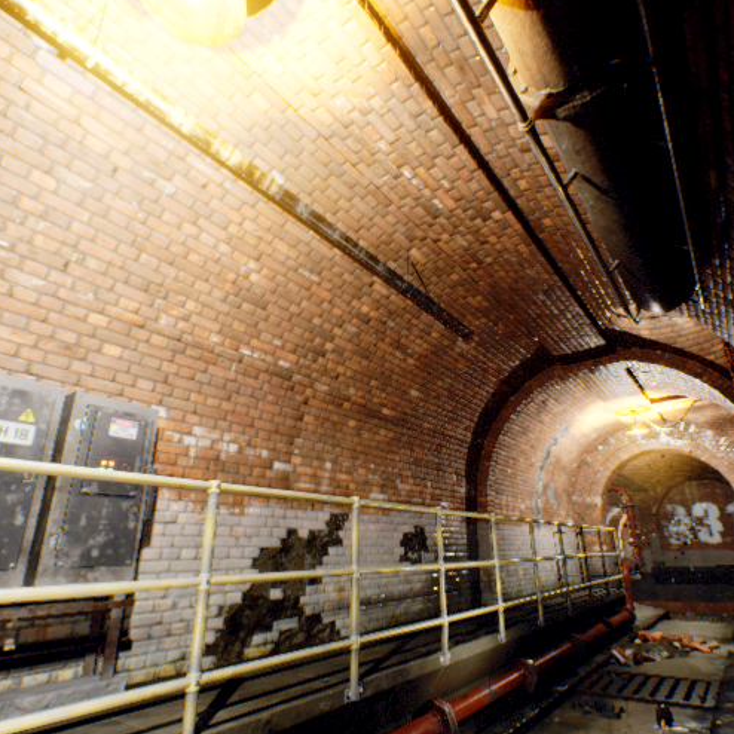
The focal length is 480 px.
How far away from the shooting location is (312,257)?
15.2 feet

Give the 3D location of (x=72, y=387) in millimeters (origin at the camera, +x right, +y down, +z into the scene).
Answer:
(-2103, 152, 3591)

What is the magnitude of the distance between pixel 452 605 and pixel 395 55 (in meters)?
6.83

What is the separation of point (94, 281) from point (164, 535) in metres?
2.02

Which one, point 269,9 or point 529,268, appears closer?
point 269,9

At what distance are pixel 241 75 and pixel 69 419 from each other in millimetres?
2568

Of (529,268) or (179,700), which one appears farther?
(529,268)

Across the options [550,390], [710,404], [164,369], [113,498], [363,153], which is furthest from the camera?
[710,404]

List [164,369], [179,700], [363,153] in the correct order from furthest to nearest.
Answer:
[164,369]
[363,153]
[179,700]

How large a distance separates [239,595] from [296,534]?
81cm

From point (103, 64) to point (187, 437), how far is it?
270 cm

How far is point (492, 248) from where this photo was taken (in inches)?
191

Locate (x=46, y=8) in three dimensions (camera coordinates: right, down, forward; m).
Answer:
(-1.54, -1.73, 2.48)

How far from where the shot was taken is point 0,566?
112 inches

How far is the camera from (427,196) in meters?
4.17

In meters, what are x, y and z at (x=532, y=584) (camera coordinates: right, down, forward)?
(3.42, 4.46, 9.37)

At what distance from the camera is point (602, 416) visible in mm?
10960

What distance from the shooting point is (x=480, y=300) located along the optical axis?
5980 mm

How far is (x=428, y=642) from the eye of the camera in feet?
14.9

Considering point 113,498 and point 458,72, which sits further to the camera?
point 113,498

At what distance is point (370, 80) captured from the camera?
319cm

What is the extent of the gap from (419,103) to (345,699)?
13.4 ft

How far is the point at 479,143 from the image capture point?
3.74 meters
